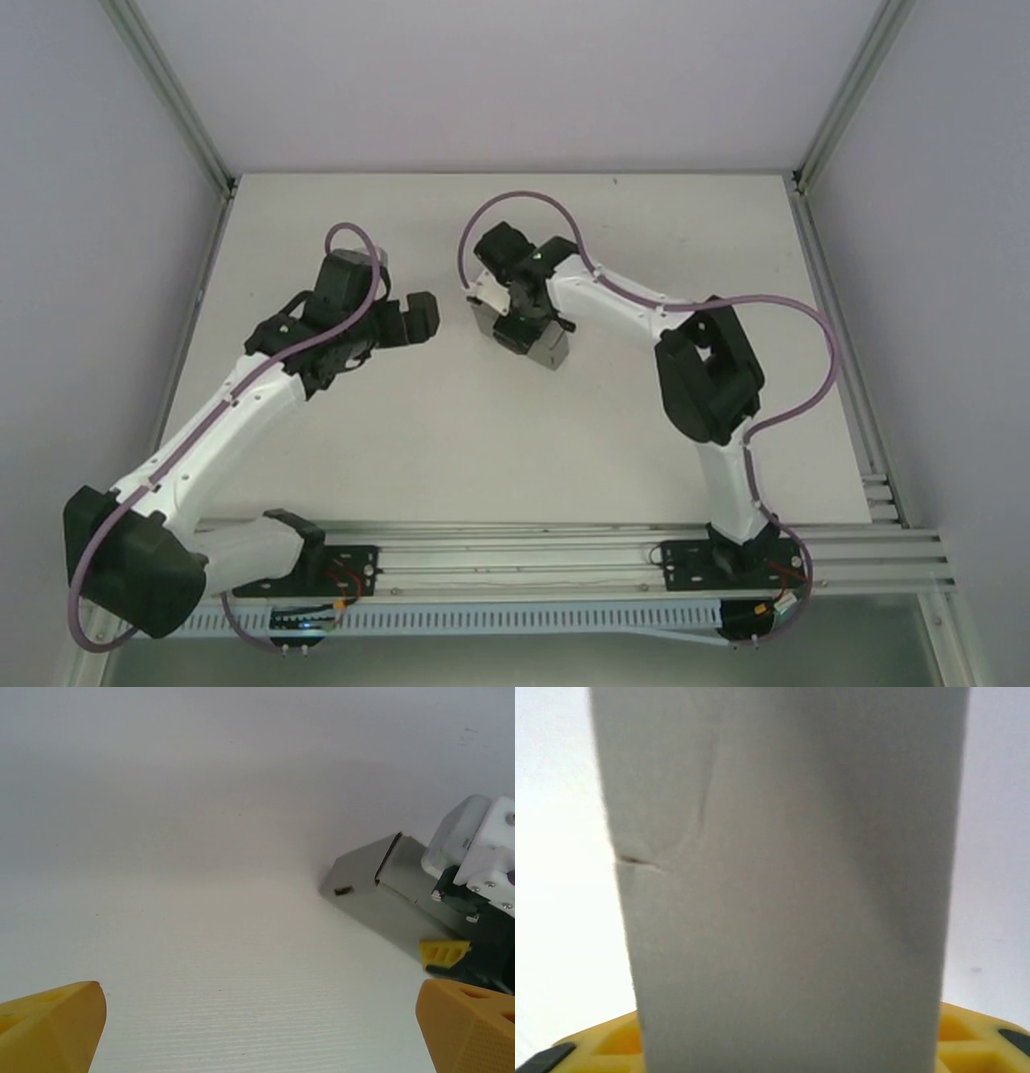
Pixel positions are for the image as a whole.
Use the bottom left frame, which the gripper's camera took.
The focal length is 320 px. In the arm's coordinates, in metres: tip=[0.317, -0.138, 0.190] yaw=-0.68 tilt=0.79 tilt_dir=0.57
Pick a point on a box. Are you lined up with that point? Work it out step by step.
Box: at (378, 885)
Going straight down, the gripper lands at: (196, 980)
Gap right in the image: about 0.108 m
Gap up in the image: about 0.063 m
Image right, in the arm's axes = (cos(yaw), sin(yaw)) = (cos(-0.68), sin(-0.68)) = (0.778, -0.629)
Image up, in the arm's axes = (-sin(yaw), cos(yaw)) = (0.629, 0.778)
Move = gap right * image right + gap up * image up = 0.108 * (0.778, -0.629) + 0.063 * (0.629, 0.778) = (0.124, -0.019) m
New position = tip + move = (0.317, -0.138) + (0.124, -0.019) = (0.441, -0.157) m
Length of the move = sqrt(0.124^2 + (-0.019)^2) = 0.125 m
Lined up (within 0.02 m)? 0.125 >= 0.02, so no
